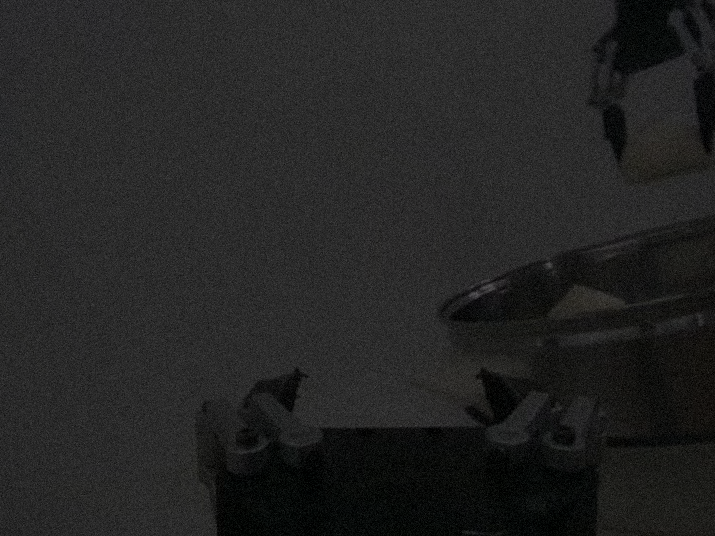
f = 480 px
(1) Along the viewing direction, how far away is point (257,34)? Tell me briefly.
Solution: Estimated at 60.3 centimetres.
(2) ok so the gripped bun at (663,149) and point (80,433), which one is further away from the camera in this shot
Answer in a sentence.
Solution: Point (80,433) is farther.
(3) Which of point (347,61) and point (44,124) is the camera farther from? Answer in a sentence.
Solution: Point (347,61) is further.
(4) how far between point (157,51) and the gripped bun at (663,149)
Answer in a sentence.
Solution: It's about 54.6 centimetres.
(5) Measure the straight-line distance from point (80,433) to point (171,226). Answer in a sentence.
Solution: That's roughly 25.9 centimetres.
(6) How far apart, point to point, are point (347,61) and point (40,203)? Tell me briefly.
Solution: Roughly 40.8 centimetres.
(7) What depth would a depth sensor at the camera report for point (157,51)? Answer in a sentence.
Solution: I'd say 57.2 centimetres.
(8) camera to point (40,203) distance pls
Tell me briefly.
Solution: Close to 54.2 centimetres.
